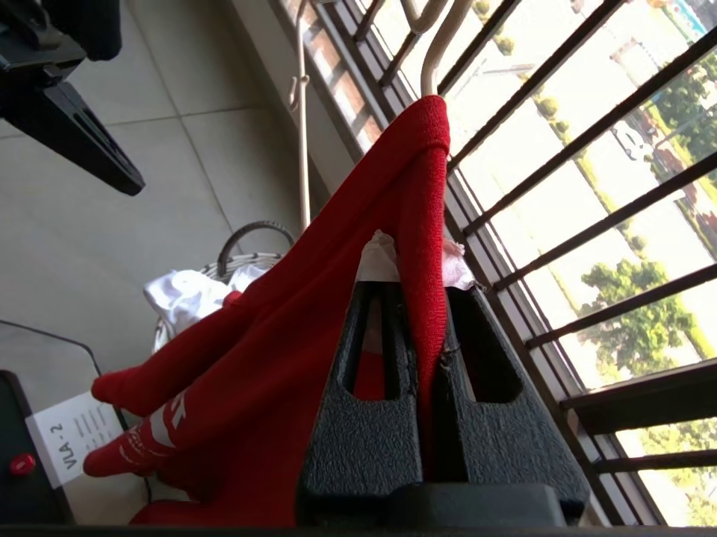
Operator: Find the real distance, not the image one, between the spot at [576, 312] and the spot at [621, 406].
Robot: 179 millimetres
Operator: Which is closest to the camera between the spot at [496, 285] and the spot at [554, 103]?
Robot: the spot at [554, 103]
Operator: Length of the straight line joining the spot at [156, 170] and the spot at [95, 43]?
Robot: 571 millimetres
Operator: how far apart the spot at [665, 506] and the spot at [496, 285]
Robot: 493 millimetres
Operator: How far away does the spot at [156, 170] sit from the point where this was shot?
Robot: 1154 millimetres
